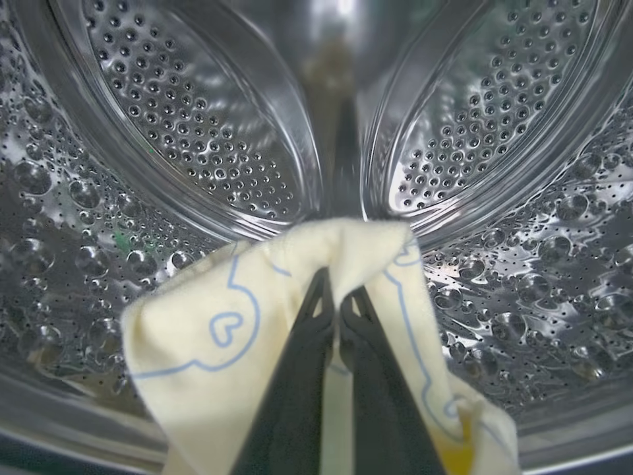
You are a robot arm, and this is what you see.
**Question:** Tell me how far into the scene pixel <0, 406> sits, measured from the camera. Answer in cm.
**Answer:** 11.4

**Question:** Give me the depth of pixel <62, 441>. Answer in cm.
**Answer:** 12.5

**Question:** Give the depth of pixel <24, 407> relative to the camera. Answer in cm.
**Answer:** 12.0

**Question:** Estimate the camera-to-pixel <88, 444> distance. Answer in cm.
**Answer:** 13.1

